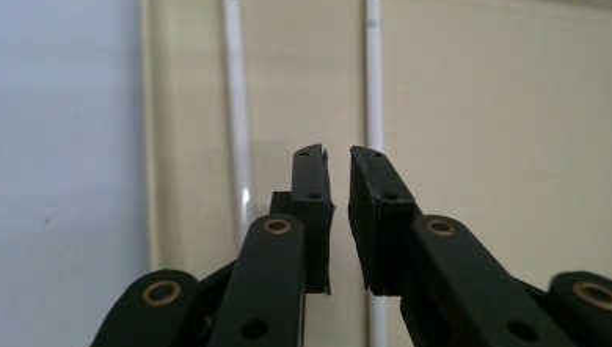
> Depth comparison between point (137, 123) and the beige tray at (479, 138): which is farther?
I think the beige tray at (479, 138).
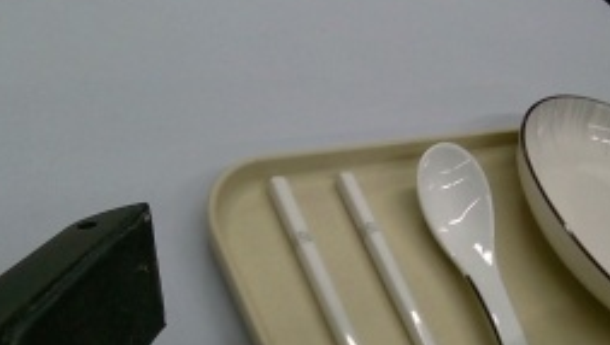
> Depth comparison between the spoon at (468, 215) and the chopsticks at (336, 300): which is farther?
I think the spoon.
